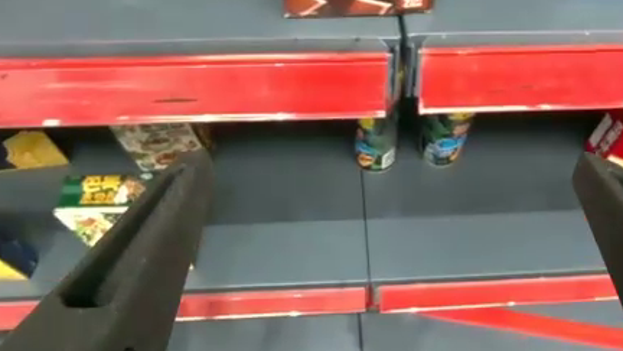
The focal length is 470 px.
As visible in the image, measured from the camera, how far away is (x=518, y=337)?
857mm

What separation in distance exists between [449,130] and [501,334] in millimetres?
487

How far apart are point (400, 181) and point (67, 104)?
0.42m

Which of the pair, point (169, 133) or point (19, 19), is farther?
point (169, 133)

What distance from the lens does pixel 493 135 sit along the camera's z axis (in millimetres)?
665

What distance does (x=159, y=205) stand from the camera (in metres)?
0.10

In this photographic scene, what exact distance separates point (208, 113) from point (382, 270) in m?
0.33

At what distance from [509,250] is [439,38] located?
374 millimetres

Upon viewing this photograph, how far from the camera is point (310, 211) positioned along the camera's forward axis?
2.024ft

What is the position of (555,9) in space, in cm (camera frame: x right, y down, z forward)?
(15.6, -10.7, 28.6)

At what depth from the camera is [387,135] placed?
59.2 cm

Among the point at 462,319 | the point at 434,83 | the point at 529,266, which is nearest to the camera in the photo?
the point at 434,83

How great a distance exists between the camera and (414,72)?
29.5 centimetres

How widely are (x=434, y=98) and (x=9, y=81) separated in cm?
25.9

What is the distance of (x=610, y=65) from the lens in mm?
282

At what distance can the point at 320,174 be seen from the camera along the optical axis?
646 millimetres

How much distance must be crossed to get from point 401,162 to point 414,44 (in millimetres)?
371

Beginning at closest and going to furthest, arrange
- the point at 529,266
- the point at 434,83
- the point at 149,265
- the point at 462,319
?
the point at 149,265, the point at 434,83, the point at 529,266, the point at 462,319

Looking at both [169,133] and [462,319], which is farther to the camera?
[462,319]

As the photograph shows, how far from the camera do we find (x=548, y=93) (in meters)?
0.30

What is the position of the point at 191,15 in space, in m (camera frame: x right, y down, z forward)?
(-0.072, -0.097, 0.294)

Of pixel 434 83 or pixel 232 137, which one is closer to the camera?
pixel 434 83

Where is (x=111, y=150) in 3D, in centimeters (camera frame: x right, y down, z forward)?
(-30.3, -3.8, 75.8)
